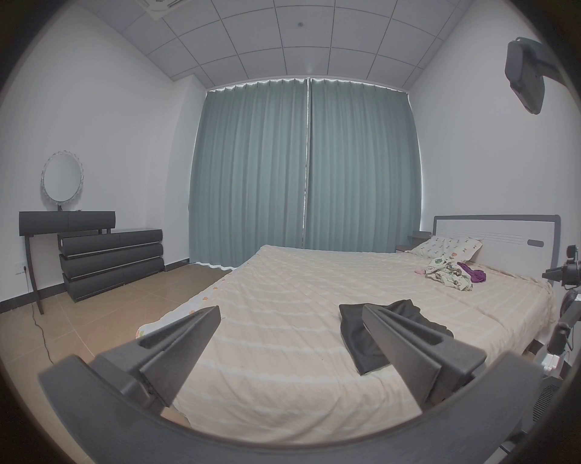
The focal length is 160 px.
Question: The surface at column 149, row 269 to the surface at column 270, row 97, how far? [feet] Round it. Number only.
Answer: 9

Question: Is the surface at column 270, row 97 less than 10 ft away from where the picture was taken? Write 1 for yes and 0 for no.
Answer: 1

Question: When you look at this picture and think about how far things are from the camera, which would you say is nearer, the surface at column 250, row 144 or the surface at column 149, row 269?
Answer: surface at column 149, row 269

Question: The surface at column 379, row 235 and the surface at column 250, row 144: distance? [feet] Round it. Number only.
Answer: 7

